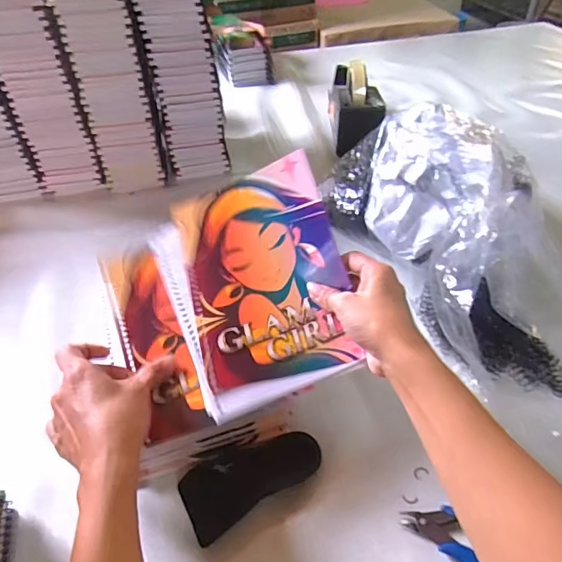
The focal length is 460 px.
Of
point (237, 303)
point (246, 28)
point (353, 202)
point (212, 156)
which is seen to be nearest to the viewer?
point (237, 303)

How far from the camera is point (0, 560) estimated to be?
0.348m

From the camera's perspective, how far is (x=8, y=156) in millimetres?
687

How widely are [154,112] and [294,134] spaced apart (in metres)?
0.283

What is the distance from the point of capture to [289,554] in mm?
356

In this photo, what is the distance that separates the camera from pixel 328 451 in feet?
1.339

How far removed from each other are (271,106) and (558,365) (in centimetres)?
72.1

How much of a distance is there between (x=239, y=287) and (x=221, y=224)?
0.222 ft

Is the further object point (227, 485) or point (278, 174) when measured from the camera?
point (278, 174)

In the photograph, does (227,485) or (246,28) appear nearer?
(227,485)

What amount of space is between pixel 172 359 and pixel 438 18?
1999mm

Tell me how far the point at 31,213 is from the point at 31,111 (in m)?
0.150

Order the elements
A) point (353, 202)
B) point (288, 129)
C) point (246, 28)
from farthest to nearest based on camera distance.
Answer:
point (246, 28) → point (288, 129) → point (353, 202)

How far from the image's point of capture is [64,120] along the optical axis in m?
0.668

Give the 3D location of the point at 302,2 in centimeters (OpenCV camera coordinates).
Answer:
(7.4, -97.7, 161.4)

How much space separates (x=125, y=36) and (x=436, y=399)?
584mm

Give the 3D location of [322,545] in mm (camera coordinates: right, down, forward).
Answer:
(32, 207, 360)

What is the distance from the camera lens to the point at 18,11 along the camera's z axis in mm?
571

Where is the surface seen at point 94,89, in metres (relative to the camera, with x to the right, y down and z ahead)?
(-0.258, -0.265, 0.637)

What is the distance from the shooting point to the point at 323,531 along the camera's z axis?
0.366m

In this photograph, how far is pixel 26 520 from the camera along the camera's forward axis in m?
0.382

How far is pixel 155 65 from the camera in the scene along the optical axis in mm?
650

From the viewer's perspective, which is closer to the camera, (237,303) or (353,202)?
(237,303)
